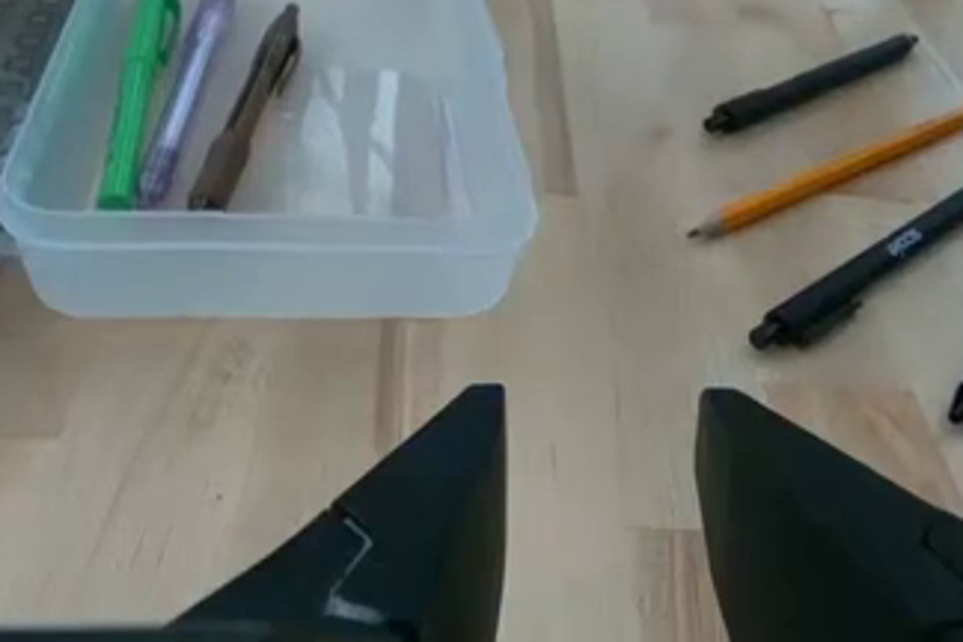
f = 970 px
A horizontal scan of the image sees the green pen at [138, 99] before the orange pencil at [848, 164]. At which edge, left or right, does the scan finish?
right
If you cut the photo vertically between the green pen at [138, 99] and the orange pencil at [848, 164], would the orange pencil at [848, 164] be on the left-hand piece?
no
